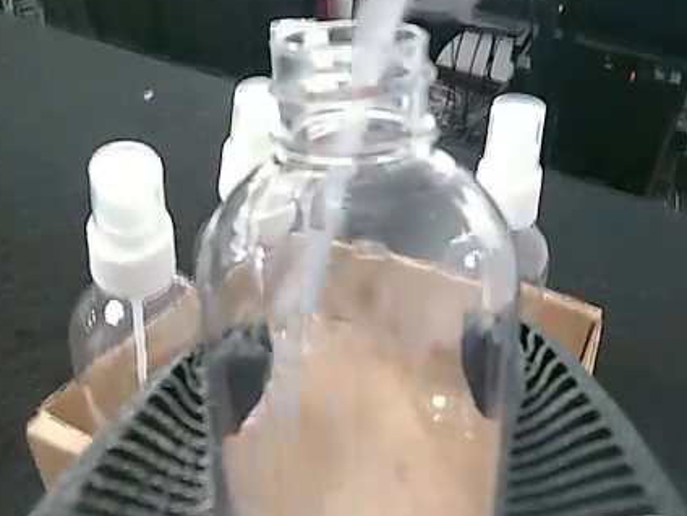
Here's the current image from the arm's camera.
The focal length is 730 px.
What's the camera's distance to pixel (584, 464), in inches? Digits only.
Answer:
3.5
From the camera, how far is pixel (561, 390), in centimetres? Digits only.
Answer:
10.2
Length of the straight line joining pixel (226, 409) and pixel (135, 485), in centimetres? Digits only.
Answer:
1.5
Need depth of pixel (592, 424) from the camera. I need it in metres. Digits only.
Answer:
0.095
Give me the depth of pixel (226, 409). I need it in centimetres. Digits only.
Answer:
10.3
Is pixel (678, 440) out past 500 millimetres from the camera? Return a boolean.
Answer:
false
